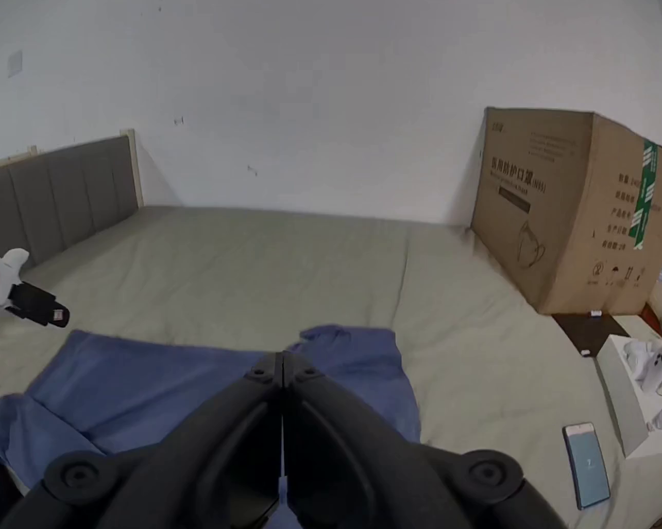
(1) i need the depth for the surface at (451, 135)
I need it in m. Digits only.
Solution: 0.992
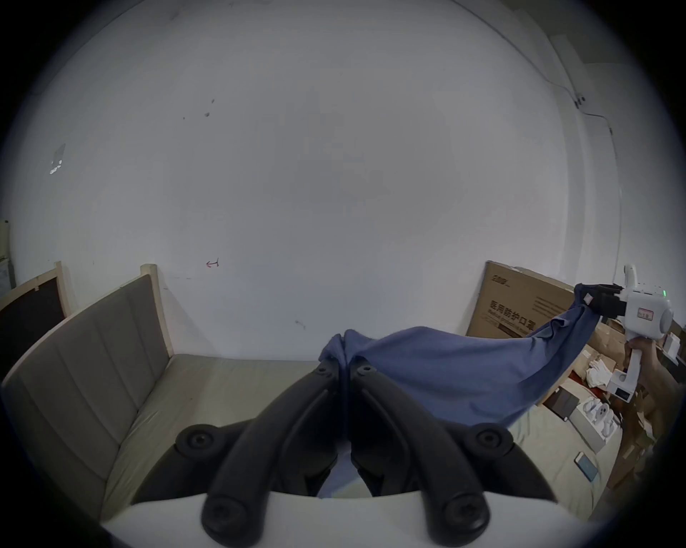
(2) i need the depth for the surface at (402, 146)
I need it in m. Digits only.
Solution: 0.645
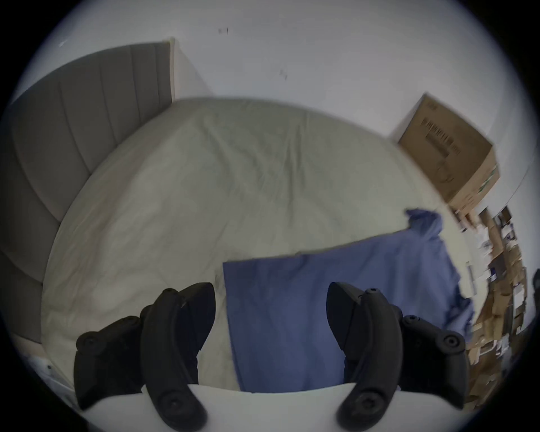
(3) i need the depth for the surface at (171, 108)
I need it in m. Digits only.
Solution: 0.483
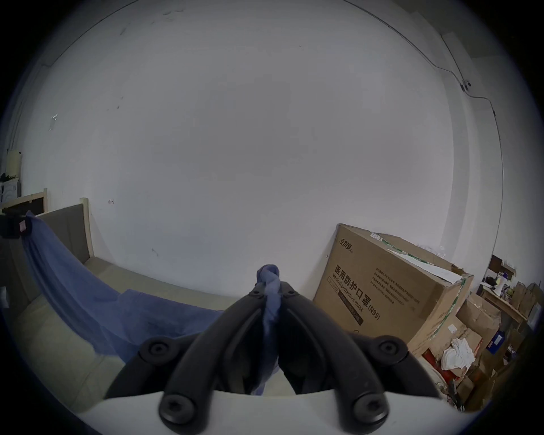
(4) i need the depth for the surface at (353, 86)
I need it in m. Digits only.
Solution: 0.611
